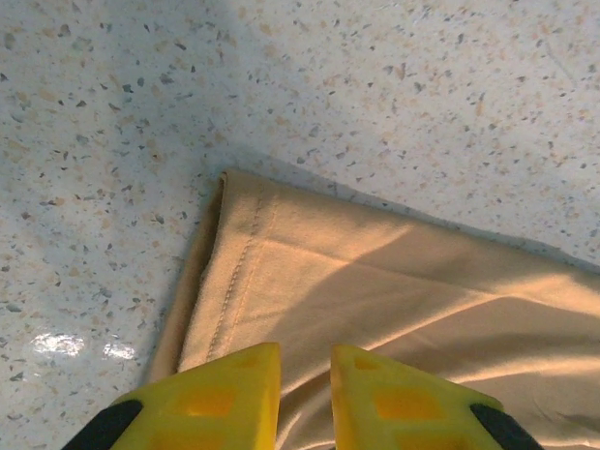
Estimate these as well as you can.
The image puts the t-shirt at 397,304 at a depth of 16.4 cm.
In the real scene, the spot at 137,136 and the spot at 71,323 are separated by 6.9 cm, point to point.
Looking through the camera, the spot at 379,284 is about 16.3 cm away.
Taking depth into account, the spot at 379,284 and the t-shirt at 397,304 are 1.2 cm apart.
